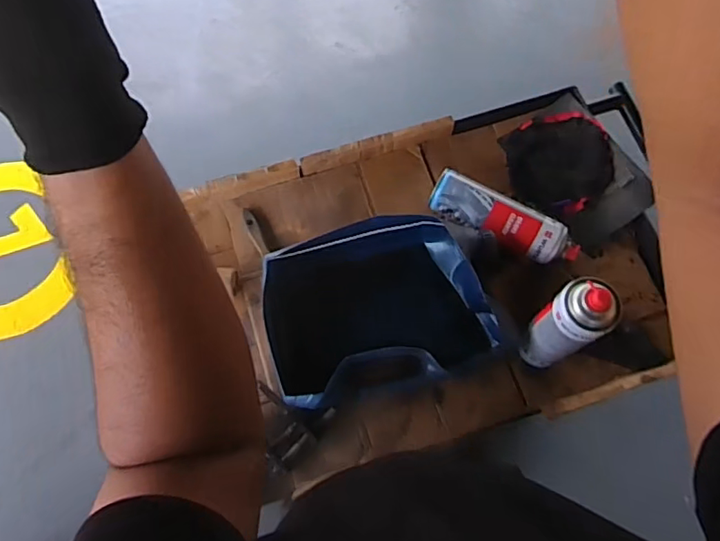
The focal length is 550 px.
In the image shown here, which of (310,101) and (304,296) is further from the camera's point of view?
(310,101)

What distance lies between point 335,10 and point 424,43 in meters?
0.436

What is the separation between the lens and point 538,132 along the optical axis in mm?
869

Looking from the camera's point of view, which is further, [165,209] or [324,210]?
[324,210]

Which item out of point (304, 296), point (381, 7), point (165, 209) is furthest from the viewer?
point (381, 7)

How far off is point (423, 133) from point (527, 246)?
0.798 feet

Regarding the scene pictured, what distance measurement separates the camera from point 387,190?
2.903 ft

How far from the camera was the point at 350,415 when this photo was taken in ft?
2.506

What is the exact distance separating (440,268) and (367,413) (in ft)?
0.782

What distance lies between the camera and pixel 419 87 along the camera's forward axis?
1.764 m

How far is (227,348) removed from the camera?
344 millimetres

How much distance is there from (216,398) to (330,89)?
172.3cm

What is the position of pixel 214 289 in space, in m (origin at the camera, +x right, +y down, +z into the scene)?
(-0.088, 0.011, 0.331)

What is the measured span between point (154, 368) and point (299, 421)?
1.548 ft

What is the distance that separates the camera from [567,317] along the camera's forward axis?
622mm

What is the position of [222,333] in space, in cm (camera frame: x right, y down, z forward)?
(-8.5, 3.9, 33.8)

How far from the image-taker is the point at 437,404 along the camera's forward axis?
2.564 feet

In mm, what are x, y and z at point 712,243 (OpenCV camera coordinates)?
(139, -11, 216)

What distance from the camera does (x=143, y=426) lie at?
0.314 m

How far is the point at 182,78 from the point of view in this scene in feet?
6.753

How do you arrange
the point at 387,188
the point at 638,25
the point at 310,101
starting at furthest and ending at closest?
the point at 310,101 > the point at 387,188 > the point at 638,25

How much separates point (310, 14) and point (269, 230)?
155.6cm

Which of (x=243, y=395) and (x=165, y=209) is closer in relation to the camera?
(x=165, y=209)
